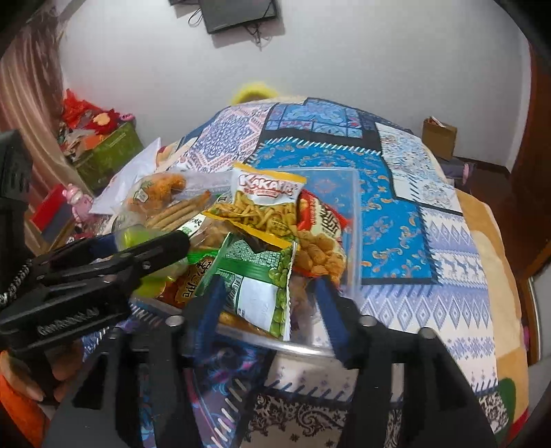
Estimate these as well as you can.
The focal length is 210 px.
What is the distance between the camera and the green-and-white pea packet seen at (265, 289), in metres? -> 0.112
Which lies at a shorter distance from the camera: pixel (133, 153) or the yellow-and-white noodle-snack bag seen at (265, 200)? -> yellow-and-white noodle-snack bag seen at (265, 200)
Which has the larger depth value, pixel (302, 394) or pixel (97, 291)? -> pixel (302, 394)
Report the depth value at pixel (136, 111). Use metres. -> 1.212
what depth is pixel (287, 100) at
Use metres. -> 0.475
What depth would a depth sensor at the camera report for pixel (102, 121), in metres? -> 1.041
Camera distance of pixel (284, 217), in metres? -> 0.151
